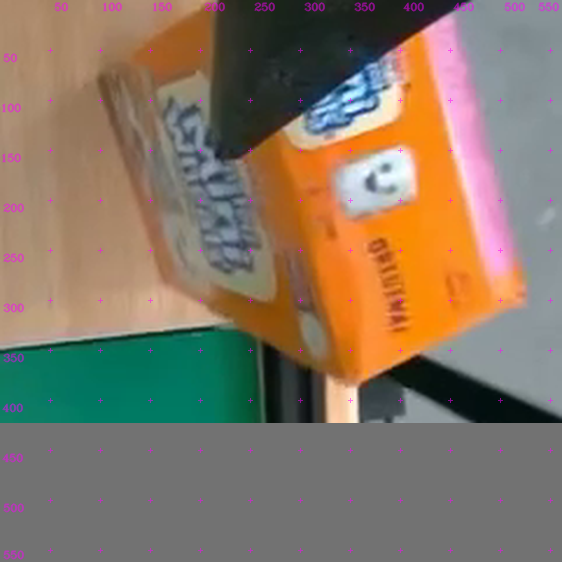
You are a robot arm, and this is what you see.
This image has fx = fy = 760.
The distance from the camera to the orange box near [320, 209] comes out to 5 inches.
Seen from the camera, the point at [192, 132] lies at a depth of 6 inches.
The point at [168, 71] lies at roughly 6 inches from the camera.
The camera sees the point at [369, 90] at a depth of 5 inches.
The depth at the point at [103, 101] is 9 inches.
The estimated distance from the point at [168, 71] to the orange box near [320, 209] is 2 inches.
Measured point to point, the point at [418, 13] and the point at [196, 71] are 3 inches apart.
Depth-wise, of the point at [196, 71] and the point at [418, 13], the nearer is the point at [418, 13].
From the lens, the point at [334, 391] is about 12 inches away.
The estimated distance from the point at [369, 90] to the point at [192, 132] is 2 inches.
